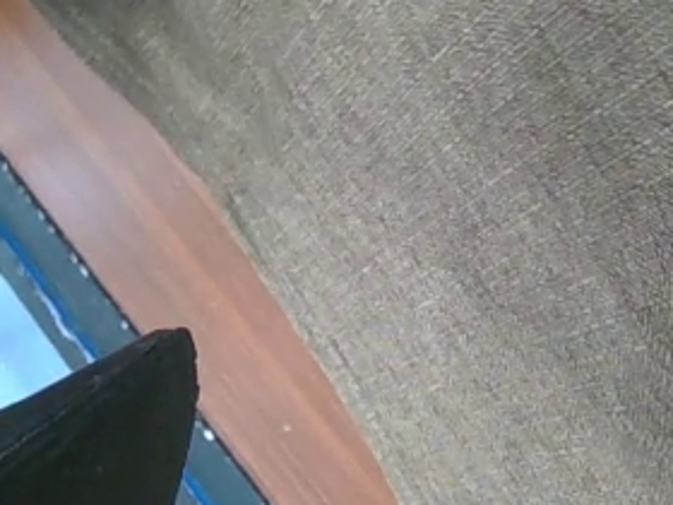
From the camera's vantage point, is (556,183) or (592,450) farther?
(592,450)

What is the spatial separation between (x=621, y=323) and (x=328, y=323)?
0.106 metres

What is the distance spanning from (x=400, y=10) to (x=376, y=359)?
0.338 feet

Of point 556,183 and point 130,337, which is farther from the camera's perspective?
point 130,337

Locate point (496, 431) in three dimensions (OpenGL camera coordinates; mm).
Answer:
(37, -41, -215)

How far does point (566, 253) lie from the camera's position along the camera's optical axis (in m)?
0.167

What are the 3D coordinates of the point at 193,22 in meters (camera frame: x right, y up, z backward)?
(-0.034, 0.055, -0.233)

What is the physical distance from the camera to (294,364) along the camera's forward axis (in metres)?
0.296

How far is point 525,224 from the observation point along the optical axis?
0.566ft

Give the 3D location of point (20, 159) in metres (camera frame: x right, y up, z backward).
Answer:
(-0.135, 0.040, -0.431)

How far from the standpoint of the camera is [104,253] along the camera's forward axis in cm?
39.9

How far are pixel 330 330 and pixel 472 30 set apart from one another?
0.382 feet

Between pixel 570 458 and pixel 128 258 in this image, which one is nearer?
pixel 570 458

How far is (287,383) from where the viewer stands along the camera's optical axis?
1.017 feet

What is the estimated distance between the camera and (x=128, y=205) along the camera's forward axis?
34.9 centimetres

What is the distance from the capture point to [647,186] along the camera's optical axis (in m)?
0.145

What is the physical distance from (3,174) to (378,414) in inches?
10.68

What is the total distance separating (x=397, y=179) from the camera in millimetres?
199

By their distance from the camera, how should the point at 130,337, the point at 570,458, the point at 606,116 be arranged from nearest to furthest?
the point at 606,116
the point at 570,458
the point at 130,337

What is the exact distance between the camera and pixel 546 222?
167 mm

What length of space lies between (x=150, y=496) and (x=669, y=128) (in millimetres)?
91

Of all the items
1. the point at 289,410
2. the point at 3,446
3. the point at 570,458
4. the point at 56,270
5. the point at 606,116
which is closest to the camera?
the point at 3,446

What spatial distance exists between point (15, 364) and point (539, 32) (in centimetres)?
55.9
